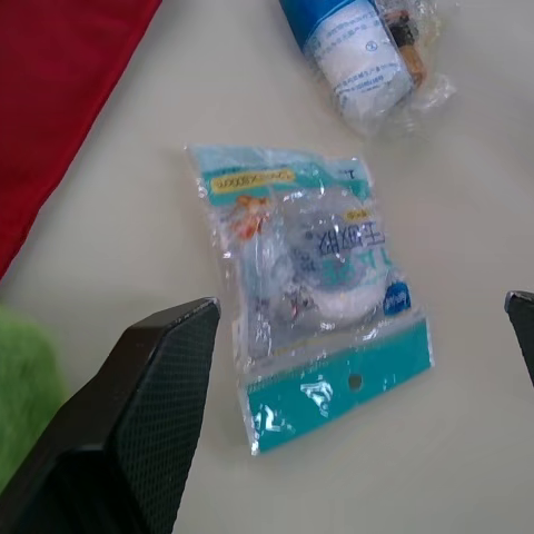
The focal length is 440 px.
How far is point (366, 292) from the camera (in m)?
0.150
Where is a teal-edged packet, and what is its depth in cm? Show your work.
Location: (330, 330)
Edges: (289, 151), (344, 412)
Apparent size = sqrt((344 - 289)^2 + (412 - 151)^2) = 267 px
True size ≈ 9.1 cm
Depth = focal length * true size / apparent size = 440 * 9.1 / 267 = 15.0 cm
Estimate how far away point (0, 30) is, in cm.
12.6
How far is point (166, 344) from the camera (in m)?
0.072
